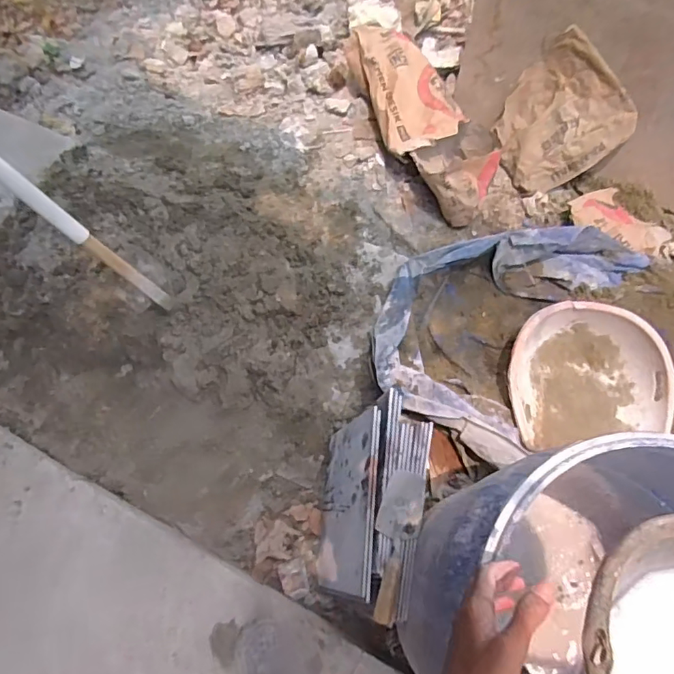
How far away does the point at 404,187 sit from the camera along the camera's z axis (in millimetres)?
1758

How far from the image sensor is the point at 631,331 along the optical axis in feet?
4.69

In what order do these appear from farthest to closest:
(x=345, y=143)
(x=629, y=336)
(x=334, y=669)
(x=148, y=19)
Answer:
(x=148, y=19)
(x=345, y=143)
(x=629, y=336)
(x=334, y=669)

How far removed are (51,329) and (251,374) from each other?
0.64m

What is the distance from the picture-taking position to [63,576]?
4.363 ft

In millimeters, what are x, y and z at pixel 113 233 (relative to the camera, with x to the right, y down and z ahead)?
(-679, -314, 1594)

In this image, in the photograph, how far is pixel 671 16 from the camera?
1.37 metres

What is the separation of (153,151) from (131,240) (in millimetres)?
455

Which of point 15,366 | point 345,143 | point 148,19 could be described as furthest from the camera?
point 148,19

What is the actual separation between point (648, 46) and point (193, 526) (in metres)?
1.81

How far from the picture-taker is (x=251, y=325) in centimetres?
150.1

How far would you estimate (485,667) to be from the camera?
402mm

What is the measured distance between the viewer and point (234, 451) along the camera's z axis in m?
1.49

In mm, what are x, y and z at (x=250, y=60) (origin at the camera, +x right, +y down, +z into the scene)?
(-330, -1059, 2009)

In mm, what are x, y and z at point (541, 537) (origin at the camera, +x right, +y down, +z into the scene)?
(455, 445, 1164)

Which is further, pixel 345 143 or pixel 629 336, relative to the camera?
pixel 345 143

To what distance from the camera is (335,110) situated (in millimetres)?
1874

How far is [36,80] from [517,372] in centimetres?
207.5

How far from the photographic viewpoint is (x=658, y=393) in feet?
4.64

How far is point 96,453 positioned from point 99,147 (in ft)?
3.61

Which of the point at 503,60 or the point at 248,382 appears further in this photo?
the point at 503,60

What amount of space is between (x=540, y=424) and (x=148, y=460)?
1.09 m

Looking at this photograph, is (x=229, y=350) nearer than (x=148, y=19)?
Yes
